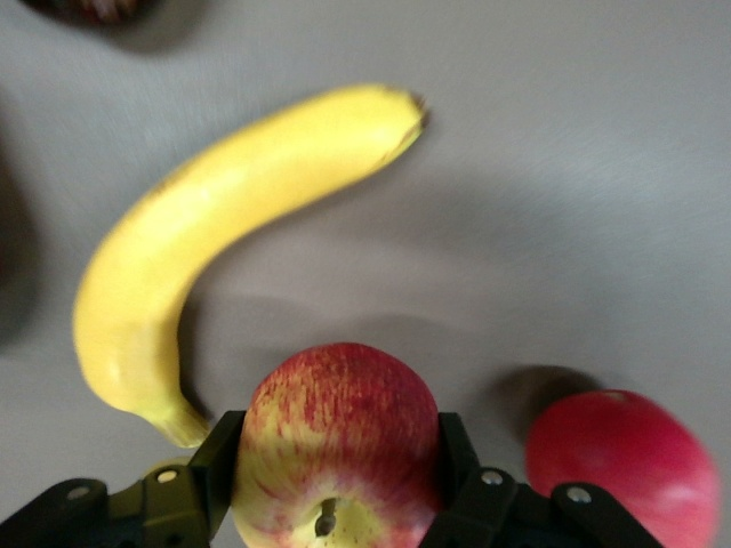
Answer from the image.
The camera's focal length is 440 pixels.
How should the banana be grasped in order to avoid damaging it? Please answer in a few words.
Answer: Gently, around its middle.
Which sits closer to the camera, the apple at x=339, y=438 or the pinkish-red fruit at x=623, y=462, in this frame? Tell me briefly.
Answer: The closer one is the apple.
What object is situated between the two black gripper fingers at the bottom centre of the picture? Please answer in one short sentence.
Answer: It is a red and yellow apple.
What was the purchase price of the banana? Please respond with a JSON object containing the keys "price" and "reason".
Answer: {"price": null, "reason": "The price of the banana cannot be determined from the photo."}
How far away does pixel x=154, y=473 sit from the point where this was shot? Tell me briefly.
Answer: Somewhere near 0.11 meters.
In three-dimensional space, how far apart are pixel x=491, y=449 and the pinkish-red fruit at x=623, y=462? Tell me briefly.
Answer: Approximately 0.08 meters.
